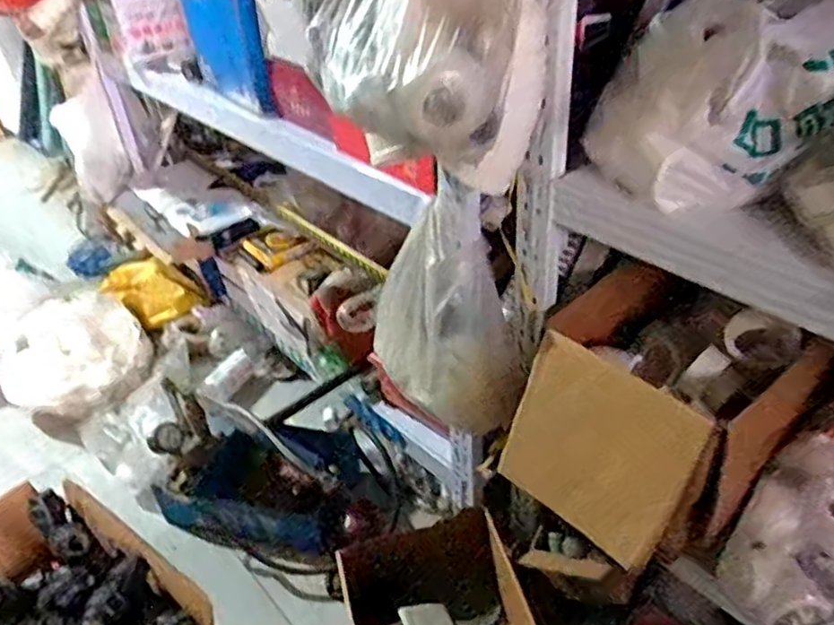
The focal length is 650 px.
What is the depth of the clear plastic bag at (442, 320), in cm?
84.1
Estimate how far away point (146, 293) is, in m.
1.483
